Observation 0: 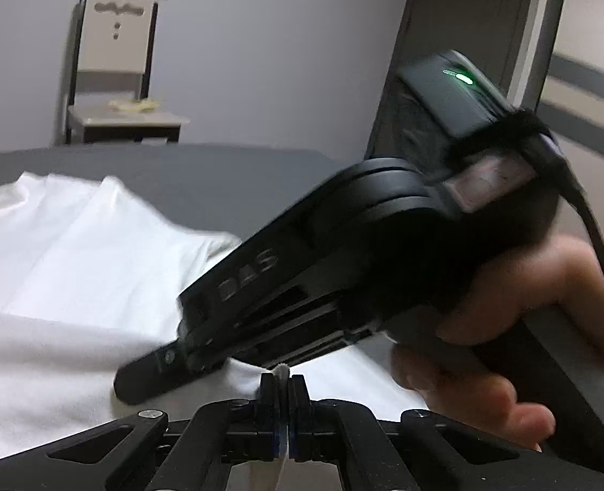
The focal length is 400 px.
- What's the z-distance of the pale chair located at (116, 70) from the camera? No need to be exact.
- 1.5m
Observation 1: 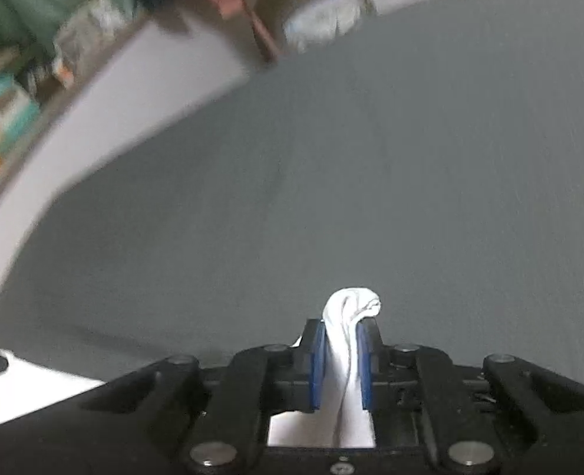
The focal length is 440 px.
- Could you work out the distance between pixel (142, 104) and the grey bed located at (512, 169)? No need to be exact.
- 1.3m
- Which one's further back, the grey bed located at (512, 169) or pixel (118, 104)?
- pixel (118, 104)
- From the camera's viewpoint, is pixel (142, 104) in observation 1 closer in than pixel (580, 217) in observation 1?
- no
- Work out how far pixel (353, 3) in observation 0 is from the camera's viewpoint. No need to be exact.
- 2.3m
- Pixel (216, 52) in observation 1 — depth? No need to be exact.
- 1.6m
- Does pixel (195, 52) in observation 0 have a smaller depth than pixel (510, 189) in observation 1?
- no
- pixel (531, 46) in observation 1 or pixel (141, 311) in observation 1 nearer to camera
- pixel (531, 46) in observation 1
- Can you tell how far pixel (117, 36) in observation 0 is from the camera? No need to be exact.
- 1.5m
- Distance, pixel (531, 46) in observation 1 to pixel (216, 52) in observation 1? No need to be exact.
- 1.6m
